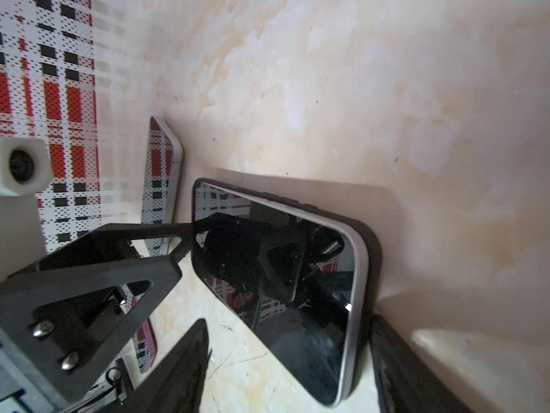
Does the black case seen at (373, 271) lie farther from the camera than the surface at (163, 169)? Answer in JSON.
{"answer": false}
How far apart are the surface at (213, 262) and the black case seen at (373, 271) in real space, point to point, in mm? Answer in JSON.
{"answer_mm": 111}
Need depth of the surface at (92, 71) from the camera. Report lengths in mm. Answer in JSON.
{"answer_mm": 522}
Say the depth of the surface at (340, 367). Report lengths in mm. Answer in JSON.
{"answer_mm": 93}
Where along the depth axis is the surface at (421, 193), counting from the camera, in mm? Answer in JSON.
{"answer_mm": 79}
What depth would a depth sensor at the camera report for the surface at (213, 262), in mm? Answer in JSON.
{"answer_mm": 163}
